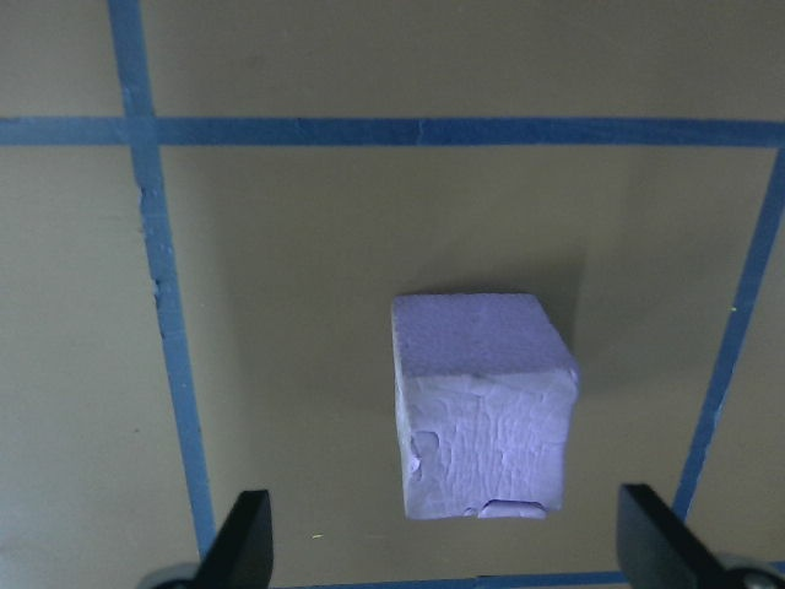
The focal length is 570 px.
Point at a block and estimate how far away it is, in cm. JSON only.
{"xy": [481, 406], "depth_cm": 18.0}
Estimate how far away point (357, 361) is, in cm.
24.4
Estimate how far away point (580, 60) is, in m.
0.20
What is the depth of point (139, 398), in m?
0.24
